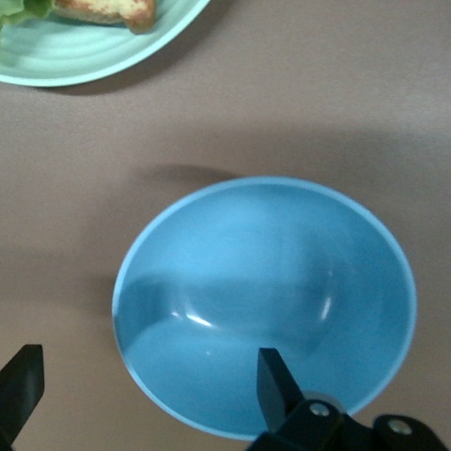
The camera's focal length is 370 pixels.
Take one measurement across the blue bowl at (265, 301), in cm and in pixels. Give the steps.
Physical size ~ 13.3 cm
Edges: (117, 342), (409, 266)
Apparent size = sqrt((409 - 117)**2 + (342 - 266)**2) = 302 px
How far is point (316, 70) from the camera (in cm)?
18.2
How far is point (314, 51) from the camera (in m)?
0.179
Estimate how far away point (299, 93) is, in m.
0.185
